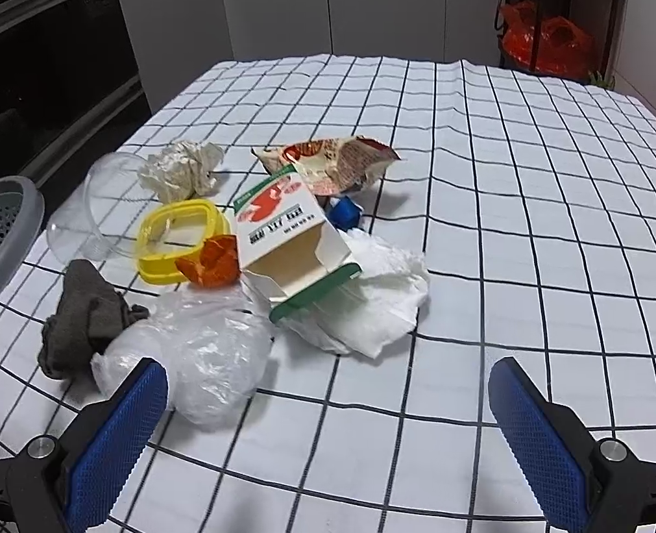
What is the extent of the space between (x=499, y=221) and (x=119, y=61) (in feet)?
2.783

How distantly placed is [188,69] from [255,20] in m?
0.317

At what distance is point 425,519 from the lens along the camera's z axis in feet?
0.473

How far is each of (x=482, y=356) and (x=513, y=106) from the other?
334 millimetres

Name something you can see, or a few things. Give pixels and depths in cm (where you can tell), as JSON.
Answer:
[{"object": "trash pile mid-tablecloth", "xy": [380, 295], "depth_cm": 20.4}, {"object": "open milk carton", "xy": [291, 241], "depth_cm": 19.5}, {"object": "crumpled clear plastic bag", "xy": [203, 345]}, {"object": "dark rag", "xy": [86, 319], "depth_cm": 18.6}]

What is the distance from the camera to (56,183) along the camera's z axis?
0.619 m

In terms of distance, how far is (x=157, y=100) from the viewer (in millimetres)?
883

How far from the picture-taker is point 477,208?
283mm

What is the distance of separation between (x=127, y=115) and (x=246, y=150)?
2.012ft

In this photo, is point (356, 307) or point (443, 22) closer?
point (356, 307)

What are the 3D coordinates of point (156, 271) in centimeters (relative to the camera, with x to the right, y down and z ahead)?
(-11.6, 0.4, 25.3)

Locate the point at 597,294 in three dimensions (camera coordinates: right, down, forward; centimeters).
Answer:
(17.5, 1.9, 21.6)

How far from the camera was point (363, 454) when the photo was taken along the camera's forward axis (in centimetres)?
16.9

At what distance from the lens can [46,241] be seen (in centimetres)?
30.0

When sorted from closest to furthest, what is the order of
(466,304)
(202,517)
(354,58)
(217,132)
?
1. (202,517)
2. (466,304)
3. (217,132)
4. (354,58)

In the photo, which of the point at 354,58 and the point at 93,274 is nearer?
the point at 93,274

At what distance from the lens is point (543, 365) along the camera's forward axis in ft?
0.623

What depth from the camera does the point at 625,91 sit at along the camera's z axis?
1.999ft
